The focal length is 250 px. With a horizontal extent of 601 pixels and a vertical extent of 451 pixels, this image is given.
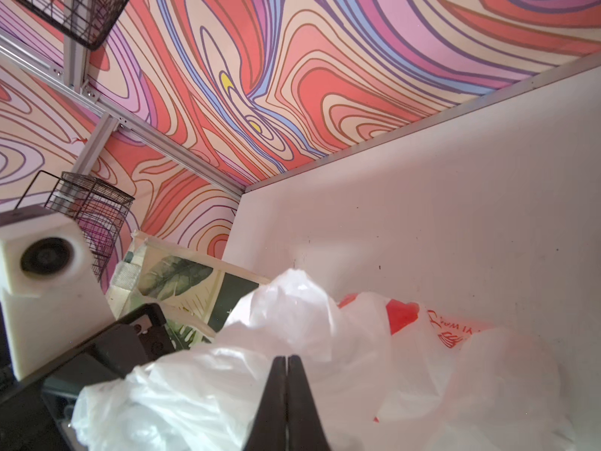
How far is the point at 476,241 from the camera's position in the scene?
28.9 centimetres

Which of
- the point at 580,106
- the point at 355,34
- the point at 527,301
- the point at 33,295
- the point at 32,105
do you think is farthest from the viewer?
the point at 32,105

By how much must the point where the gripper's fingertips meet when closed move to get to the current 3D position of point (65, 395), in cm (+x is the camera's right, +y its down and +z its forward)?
(-10.9, 2.8, 2.2)

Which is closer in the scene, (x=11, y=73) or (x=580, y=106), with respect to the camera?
(x=580, y=106)

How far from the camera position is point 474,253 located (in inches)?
11.26

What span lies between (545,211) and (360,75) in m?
0.284

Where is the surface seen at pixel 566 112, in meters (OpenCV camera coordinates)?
(0.278, -0.111, 0.281)

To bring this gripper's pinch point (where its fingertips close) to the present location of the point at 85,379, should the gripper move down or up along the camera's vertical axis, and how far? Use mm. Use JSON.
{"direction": "down", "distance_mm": 23}

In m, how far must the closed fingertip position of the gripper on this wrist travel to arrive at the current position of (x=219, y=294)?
0.276

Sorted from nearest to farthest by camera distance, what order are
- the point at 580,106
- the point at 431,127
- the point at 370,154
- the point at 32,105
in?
the point at 580,106, the point at 431,127, the point at 370,154, the point at 32,105

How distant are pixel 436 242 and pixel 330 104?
0.285 meters

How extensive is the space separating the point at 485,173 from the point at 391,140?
176mm

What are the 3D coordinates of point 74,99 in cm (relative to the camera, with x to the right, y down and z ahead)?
(-51.5, -27.1, 54.6)

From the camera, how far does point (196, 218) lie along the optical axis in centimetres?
72.7

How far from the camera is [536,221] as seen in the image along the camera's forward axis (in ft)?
0.854

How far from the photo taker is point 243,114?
0.530 meters

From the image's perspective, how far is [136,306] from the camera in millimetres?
267

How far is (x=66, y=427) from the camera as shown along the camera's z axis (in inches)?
4.83

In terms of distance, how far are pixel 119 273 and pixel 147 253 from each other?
14.1cm

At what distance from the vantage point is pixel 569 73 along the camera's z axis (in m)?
0.305

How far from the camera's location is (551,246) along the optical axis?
24.6 cm

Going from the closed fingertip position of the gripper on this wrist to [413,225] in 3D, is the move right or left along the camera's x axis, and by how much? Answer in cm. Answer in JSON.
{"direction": "right", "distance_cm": 15.7}

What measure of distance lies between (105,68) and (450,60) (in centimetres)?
63.3

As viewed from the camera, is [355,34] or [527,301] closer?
[527,301]

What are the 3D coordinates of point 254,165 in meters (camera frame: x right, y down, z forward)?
(-0.131, -0.154, 0.690)

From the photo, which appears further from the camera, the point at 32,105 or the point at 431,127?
the point at 32,105
